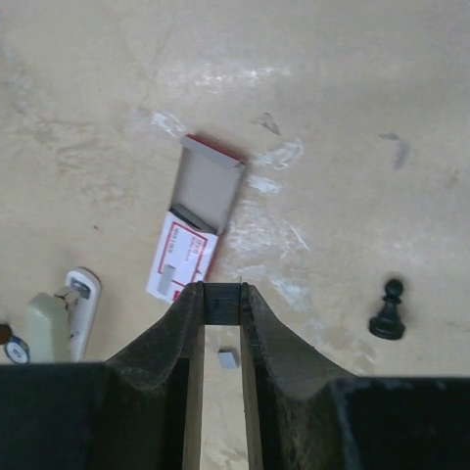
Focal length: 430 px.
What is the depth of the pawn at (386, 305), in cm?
25.8
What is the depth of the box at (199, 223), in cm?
28.2
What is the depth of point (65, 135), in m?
0.30
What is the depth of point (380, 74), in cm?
20.8
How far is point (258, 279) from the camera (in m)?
0.28
